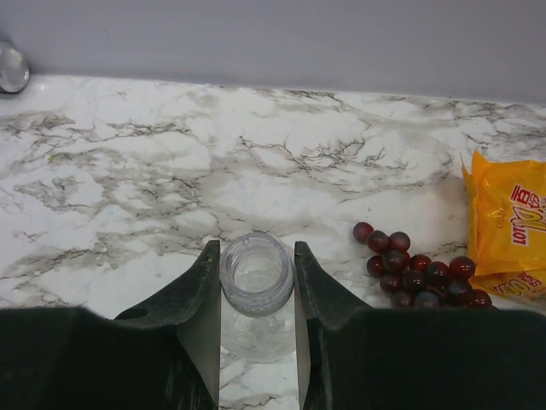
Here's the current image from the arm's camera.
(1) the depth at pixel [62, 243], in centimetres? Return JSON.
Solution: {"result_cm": 34.1}
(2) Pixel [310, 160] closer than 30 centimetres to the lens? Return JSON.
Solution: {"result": false}
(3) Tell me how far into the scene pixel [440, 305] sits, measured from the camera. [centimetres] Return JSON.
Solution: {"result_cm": 27.3}
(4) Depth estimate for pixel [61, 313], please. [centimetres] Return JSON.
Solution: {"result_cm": 3.4}
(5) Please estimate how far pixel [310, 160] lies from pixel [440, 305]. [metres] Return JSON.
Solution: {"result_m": 0.201}
